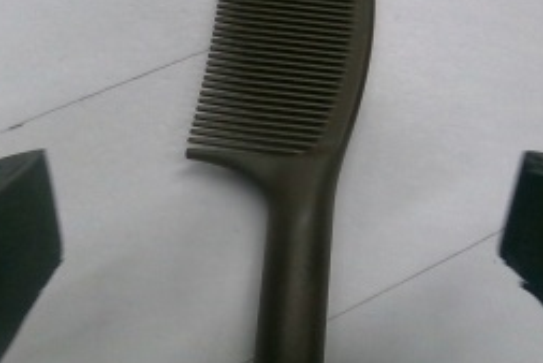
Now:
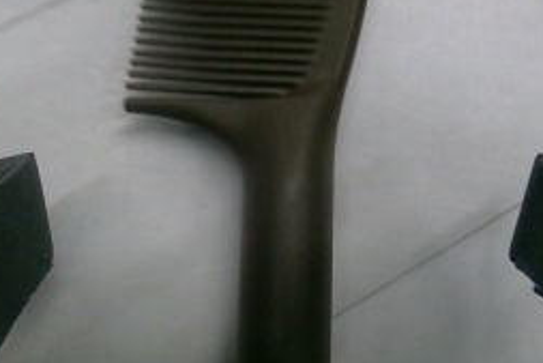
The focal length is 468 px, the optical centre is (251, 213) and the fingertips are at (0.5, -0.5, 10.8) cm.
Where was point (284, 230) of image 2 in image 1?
[296, 250]
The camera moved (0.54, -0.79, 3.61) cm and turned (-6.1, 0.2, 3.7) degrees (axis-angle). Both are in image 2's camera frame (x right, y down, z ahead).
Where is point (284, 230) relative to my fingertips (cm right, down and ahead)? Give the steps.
Same point in image 1: (296, 250)
Lens distortion: small
With the camera's turn undone = (296, 250) rotated by (6.1, -0.2, -3.7) degrees = (295, 197)
Disparity in y = 197 − 230 = -33 px
Pixels from centre = 197 − 213 = -16 px
Depth = (focal length × move down − pixels from centre × move ahead) / disparity = (468 × (-0.79) − (-16) × 3.61) / (-33) = (-369.72 − (-57.76)) / (-33) = -311.96 / (-33) = 9.5 cm
Right of the camera = (x − centre x) × depth / focal length = (284 − 251) × 9.5 / 468 = 0.7 cm
Down from the camera = (y − centre y) × depth / focal length = (230 − 213) × 9.5 / 468 = 0.3 cm
From the fingertips = (right, down, depth) − fingertips = (0.7, 0.3, 9.5) − (0.5, -0.5, 10.8) = (0.2, 0.8, -1.3) cm
If I closed now, would that point be between the fingertips? yes
